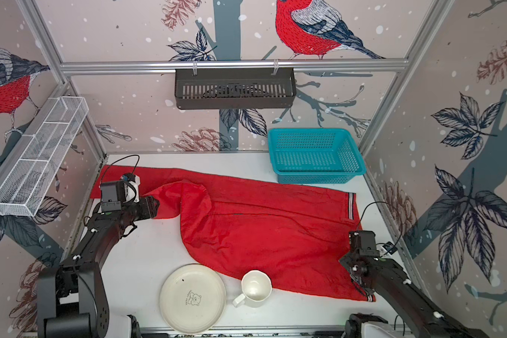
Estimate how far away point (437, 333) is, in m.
0.419
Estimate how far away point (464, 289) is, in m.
0.742
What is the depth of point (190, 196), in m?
0.997
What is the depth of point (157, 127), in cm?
120.8
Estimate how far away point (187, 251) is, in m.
0.924
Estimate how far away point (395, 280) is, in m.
0.560
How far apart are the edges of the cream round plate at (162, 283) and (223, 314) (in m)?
0.207
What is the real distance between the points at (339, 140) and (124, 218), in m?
0.959
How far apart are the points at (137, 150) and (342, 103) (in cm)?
91.8
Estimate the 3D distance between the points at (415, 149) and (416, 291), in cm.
58.1
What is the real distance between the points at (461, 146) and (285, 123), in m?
0.597
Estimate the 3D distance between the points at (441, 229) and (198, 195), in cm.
77.1
